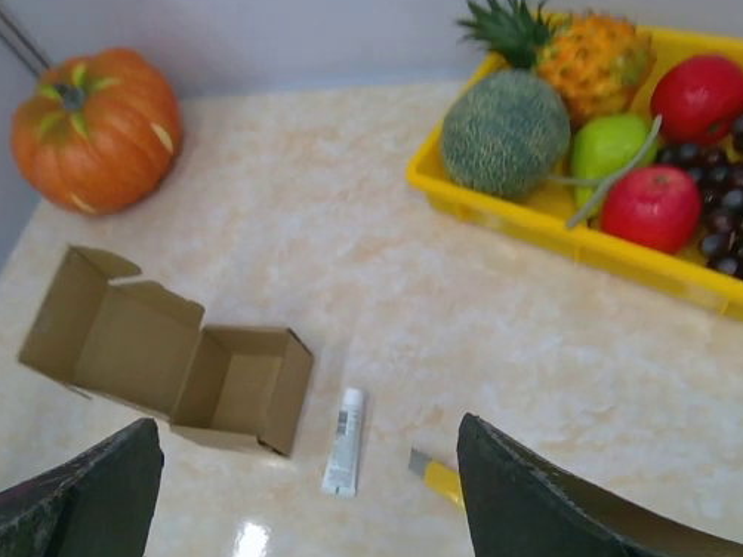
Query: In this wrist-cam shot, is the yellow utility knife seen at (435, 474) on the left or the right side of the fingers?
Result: right
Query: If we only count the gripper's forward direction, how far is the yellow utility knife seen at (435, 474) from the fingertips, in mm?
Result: 158 millimetres
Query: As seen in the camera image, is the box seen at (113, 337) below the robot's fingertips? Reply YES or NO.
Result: NO
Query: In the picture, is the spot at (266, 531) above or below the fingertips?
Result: below
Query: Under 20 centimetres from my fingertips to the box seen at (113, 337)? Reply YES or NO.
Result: NO
